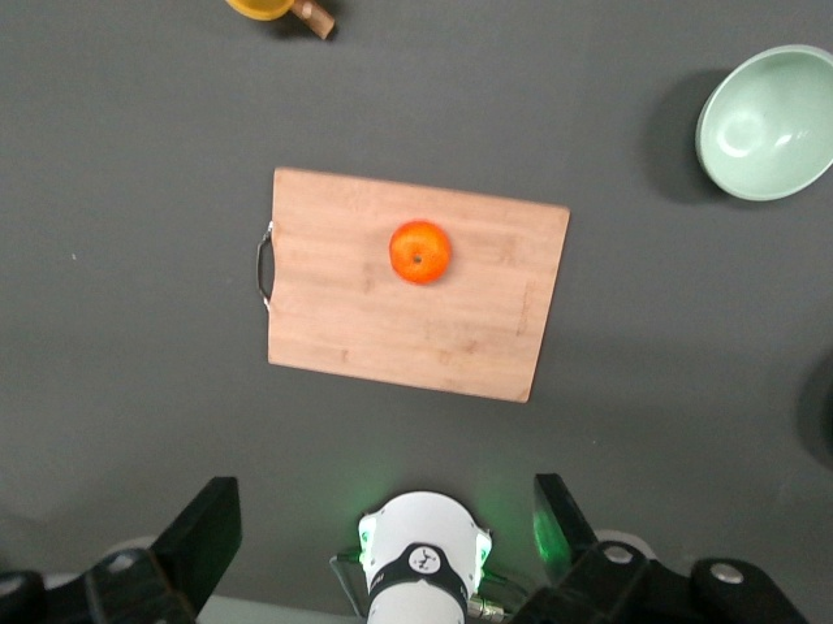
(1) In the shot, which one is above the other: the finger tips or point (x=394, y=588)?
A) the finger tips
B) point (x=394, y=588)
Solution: A
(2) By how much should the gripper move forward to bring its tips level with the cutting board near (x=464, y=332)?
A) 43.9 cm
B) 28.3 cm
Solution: A
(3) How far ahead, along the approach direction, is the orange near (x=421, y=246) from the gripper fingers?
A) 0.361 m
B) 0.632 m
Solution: A
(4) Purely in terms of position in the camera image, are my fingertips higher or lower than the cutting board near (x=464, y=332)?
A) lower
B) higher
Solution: A
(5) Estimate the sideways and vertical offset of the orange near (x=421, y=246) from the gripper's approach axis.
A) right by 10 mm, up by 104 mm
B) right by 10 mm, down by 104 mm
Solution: A
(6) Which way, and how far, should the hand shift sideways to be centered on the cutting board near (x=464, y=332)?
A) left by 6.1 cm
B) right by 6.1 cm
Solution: B
